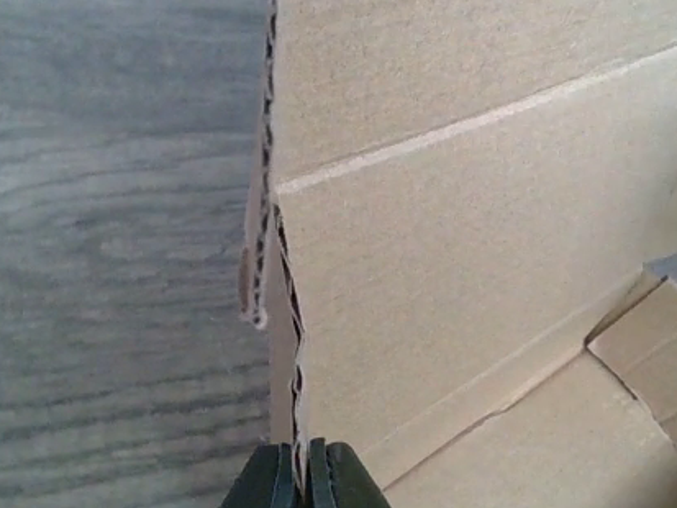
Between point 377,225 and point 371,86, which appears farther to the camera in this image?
point 377,225

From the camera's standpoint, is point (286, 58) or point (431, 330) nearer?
point (286, 58)

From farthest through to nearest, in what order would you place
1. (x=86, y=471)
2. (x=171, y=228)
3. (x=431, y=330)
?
(x=171, y=228), (x=86, y=471), (x=431, y=330)

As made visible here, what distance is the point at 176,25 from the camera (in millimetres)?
289

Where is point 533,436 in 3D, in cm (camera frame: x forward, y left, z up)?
(24.8, -7.4, -6.9)

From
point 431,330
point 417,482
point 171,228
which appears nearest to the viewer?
point 431,330

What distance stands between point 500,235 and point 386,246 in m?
0.044

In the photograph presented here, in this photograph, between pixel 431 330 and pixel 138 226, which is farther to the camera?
pixel 138 226

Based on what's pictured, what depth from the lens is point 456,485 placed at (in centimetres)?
23.1

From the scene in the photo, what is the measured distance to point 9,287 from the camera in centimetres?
22.2

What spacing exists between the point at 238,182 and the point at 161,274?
5.2 cm

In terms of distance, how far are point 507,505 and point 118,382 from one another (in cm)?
14.4

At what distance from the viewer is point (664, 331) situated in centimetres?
24.8

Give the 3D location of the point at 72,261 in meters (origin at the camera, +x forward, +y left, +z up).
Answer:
(0.232, 0.099, -0.003)

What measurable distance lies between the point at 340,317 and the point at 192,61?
0.613 feet

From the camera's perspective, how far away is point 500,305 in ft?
0.627

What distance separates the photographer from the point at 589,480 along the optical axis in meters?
0.246

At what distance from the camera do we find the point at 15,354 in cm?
21.4

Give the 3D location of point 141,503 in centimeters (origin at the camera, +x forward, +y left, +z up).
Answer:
(20.8, 6.5, -8.2)

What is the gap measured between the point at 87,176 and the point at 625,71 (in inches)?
7.50

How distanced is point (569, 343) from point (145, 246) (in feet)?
0.556

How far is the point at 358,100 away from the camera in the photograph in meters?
0.109

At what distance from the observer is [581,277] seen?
0.220 m
